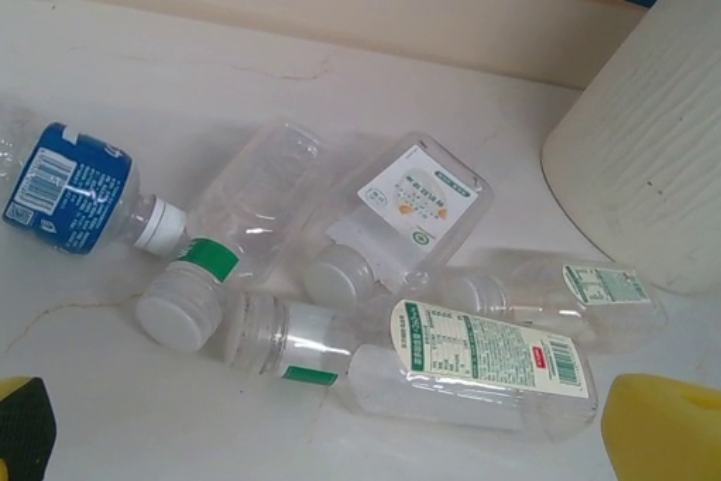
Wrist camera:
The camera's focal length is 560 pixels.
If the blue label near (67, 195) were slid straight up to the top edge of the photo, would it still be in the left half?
Yes.
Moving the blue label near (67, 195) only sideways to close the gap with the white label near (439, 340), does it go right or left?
Right.
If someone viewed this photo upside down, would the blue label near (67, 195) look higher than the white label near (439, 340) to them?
No.
